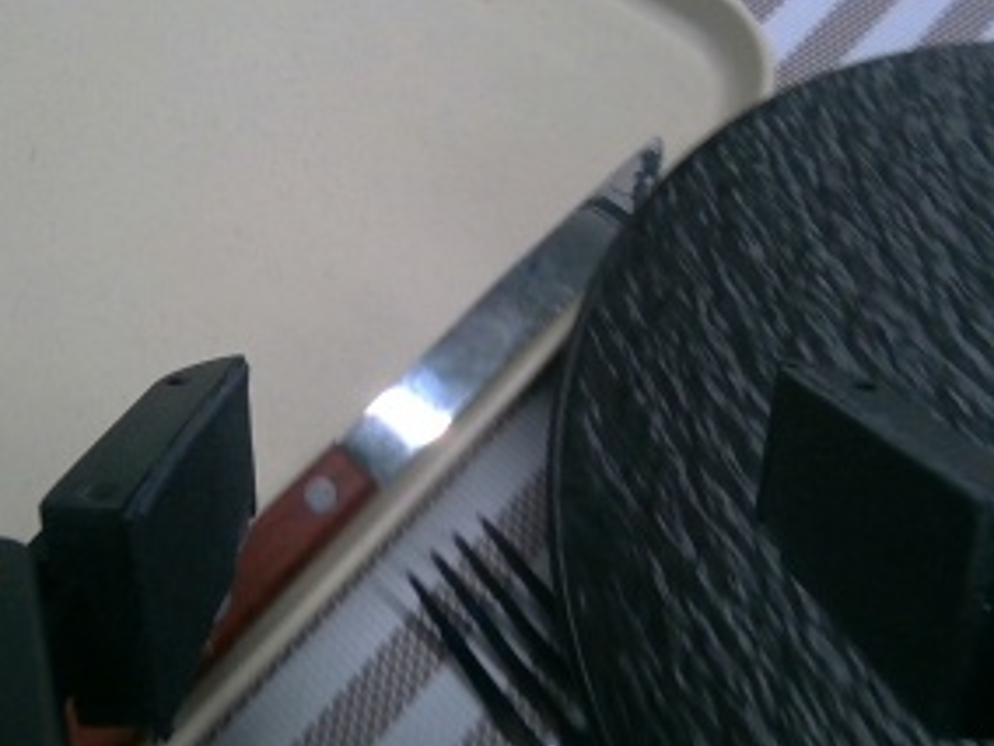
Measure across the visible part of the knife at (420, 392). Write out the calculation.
True span ≈ 1.4 cm
Endpoints: (404, 377), (449, 421)
Apparent span = √((449 - 404)² + (421 - 377)²) = 63 px
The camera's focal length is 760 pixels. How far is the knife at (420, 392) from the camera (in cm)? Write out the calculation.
Depth = focal length × true span / apparent span = 760 × 1.4 / 63 = 16.9 cm
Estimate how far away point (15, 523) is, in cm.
16.1
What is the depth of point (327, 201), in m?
0.188
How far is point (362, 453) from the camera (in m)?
0.162
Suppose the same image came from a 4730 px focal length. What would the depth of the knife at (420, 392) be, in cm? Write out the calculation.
Depth = focal length × true span / apparent span = 4730 × 1.4 / 63 = 105.1 cm
